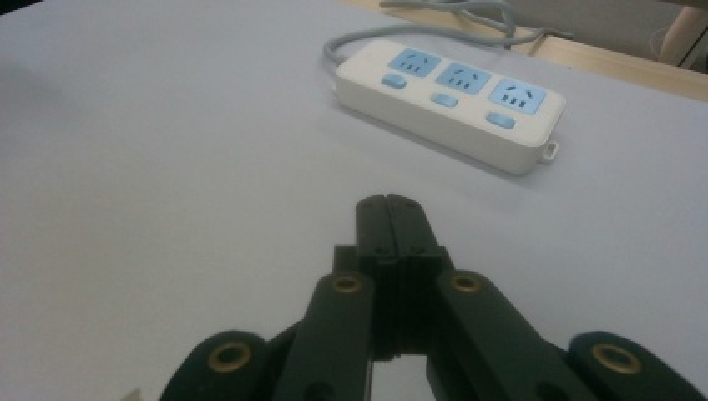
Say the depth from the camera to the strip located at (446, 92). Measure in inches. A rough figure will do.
11 in
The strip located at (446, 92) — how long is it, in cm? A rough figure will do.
17 cm
